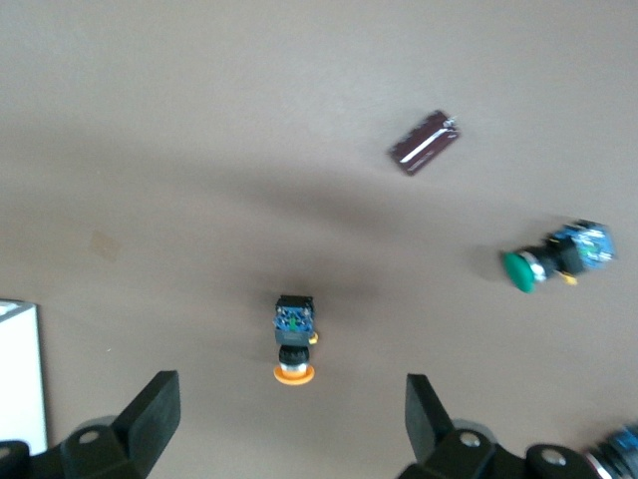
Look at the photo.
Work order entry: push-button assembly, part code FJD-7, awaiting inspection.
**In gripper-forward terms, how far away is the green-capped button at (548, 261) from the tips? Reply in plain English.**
Something like 161 millimetres.

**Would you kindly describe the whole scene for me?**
A plain, light greyish-beige surface fills most of the view, with soft shadows across it. A dark, glossy cylinder lies towards the top, while a part with an orange cap and another with a green cap, both with blue sections, lie lower down. Black gripper fingers reach in from the bottom, a bright white panel sits at the left edge, and another dark and blue part is partly visible at the bottom right.

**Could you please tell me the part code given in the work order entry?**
The part code is FJD-7.

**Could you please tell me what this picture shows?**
It shows a pale surface with a few small objects lying on it, including push-button-like parts and a dark, shiny cylinder, with black gripper parts along the bottom edge.

